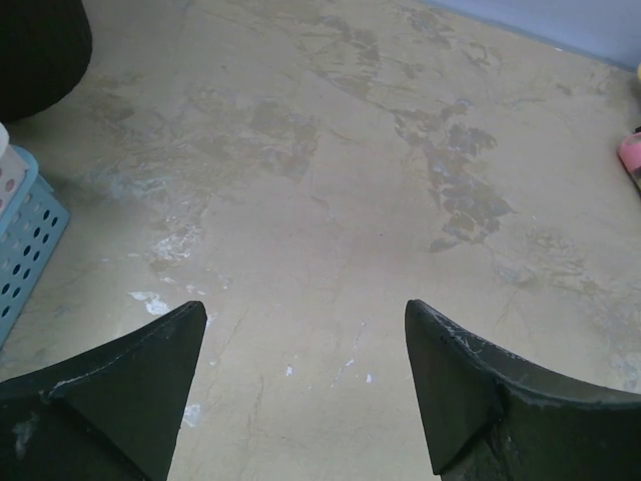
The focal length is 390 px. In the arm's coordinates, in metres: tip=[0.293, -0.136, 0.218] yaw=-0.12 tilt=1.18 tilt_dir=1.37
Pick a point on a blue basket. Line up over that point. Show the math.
Blue basket: pixel (34, 220)
Spot straight below the gripper: (268, 351)
Offset right in the picture ≈ -0.177 m
Offset up in the picture ≈ 0.085 m
Picture right, in the arm's axes = (cos(yaw), sin(yaw)) = (cos(-0.12), sin(-0.12)) = (0.993, -0.120)
Picture up, in the arm's axes = (-sin(yaw), cos(yaw)) = (0.120, 0.993)
Move = offset right × picture right + offset up × picture up = -0.177 × (0.993, -0.120) + 0.085 × (0.120, 0.993) = (-0.166, 0.106) m
New position = tip + move = (0.293, -0.136) + (-0.166, 0.106) = (0.127, -0.030) m
Length of the move = √((-0.166)² + 0.106²) = 0.197 m
Already lined up (within 0.02 m)? 0.197 ≥ 0.02, so no
